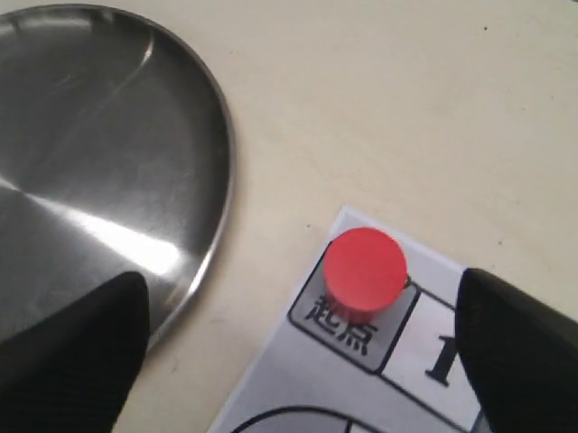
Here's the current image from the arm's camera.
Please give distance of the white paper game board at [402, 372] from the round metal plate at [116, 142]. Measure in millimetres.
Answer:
208 millimetres
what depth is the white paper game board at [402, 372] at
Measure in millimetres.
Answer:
216 millimetres
